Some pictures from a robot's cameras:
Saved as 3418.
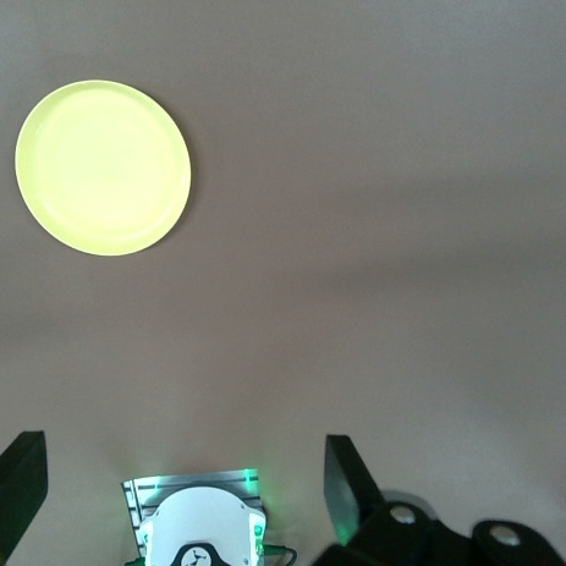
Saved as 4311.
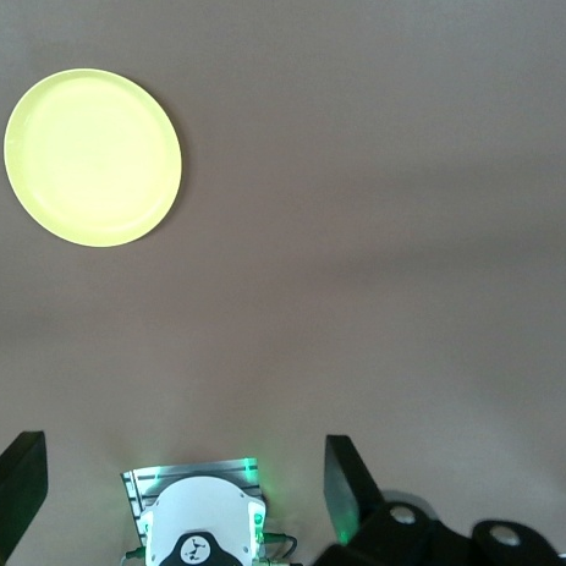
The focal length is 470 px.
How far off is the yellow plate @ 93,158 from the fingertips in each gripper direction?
To get to the yellow plate @ 93,158: 12.3 cm to the left, 14.3 cm up and 36.1 cm forward.
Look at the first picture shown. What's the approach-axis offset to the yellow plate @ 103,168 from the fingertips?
The yellow plate @ 103,168 is 36.4 cm ahead.
